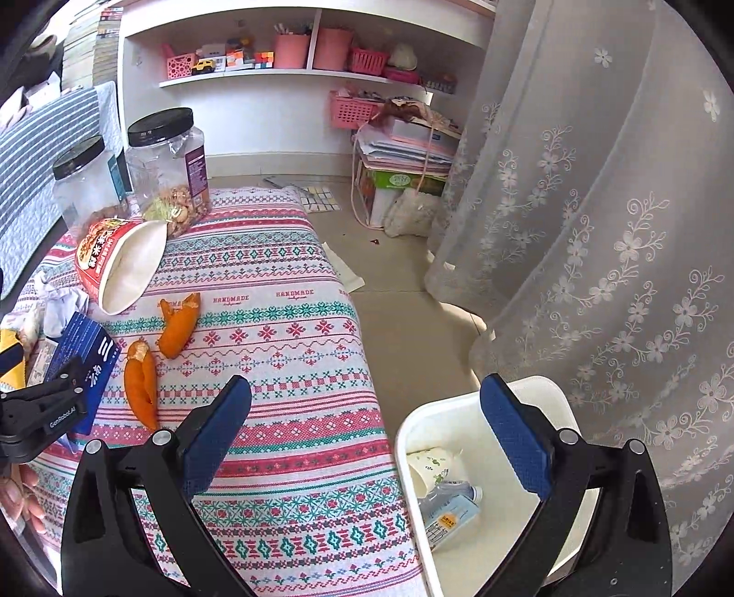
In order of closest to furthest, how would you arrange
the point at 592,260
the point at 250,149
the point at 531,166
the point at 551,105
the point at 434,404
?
the point at 434,404 < the point at 592,260 < the point at 551,105 < the point at 531,166 < the point at 250,149

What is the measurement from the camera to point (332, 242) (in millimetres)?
792

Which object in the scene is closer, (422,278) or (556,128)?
(556,128)

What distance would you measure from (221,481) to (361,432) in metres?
0.124

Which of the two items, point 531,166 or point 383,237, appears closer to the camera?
point 531,166

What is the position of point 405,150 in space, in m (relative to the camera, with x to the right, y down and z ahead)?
(0.099, -0.390, 0.665)

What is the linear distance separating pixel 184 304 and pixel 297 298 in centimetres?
12.3

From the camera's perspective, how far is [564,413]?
0.840 feet

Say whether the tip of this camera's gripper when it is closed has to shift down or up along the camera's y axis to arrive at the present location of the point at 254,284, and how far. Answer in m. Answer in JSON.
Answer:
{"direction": "up", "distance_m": 0.054}

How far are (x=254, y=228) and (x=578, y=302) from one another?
1.495ft

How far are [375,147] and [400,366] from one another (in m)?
0.537

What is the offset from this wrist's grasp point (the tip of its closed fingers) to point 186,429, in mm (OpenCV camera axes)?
(-56, 3, -63)

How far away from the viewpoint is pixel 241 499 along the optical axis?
0.521 ft

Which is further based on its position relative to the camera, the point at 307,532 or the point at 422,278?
the point at 422,278

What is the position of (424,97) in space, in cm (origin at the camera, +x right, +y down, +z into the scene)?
(21.7, -77.6, 86.9)

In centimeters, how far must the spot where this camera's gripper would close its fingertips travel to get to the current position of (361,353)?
14.6

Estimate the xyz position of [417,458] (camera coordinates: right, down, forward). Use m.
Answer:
(0.073, 0.233, 0.366)

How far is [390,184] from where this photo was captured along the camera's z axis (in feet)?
2.433

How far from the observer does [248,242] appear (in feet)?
1.106

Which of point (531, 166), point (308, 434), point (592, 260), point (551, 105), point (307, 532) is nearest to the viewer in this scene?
point (307, 532)

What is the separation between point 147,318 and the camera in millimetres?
237

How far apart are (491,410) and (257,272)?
28.6 centimetres

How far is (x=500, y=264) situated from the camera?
0.542 m

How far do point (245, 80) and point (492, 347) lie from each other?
3.639 feet

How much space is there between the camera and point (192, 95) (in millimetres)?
673

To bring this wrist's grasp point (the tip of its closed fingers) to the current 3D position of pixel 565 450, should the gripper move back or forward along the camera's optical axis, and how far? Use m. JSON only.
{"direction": "back", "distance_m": 0.073}

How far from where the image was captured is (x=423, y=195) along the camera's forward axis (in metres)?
0.732
